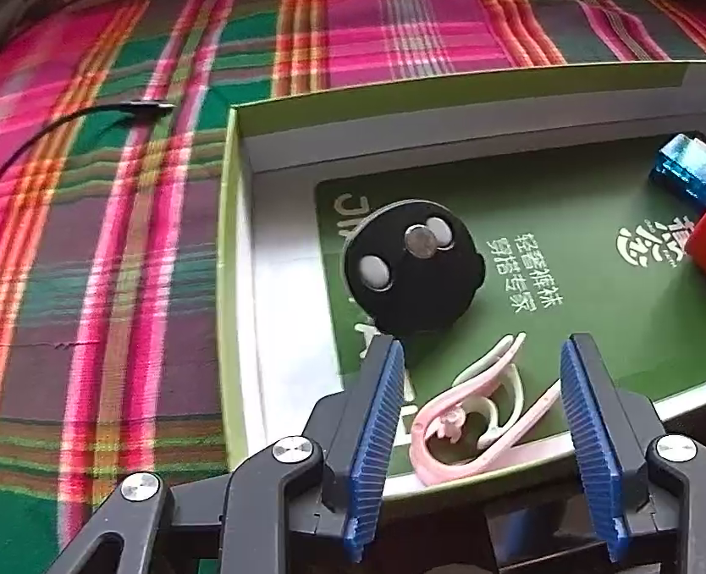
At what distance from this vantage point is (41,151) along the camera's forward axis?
0.796 feet

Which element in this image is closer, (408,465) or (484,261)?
(408,465)

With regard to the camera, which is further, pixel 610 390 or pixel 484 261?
pixel 484 261

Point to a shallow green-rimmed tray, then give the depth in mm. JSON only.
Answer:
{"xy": [234, 284], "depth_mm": 156}

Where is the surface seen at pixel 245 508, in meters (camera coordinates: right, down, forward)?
(-0.017, 0.033, 0.073)

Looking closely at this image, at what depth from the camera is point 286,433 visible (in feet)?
0.490

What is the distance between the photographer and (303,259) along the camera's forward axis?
187 mm

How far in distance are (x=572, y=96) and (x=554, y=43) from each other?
0.293ft

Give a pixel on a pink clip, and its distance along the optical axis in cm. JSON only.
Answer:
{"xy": [471, 419], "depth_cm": 13.6}

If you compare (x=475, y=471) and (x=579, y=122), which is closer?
(x=475, y=471)

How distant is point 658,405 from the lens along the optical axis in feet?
0.459

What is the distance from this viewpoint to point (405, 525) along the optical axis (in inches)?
5.29

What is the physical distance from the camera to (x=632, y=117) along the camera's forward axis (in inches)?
8.18

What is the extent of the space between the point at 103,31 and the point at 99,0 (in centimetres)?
6.4

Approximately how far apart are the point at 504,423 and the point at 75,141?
245 mm

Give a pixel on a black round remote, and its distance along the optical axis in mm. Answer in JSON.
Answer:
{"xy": [414, 267], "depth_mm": 157}

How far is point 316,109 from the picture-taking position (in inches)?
7.59

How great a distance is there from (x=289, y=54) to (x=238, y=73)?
0.102ft

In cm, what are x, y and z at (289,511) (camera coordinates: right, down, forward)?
(-1.1, 3.5, 7.7)

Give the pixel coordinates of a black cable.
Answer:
(14, 148)

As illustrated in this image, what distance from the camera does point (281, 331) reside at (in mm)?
170
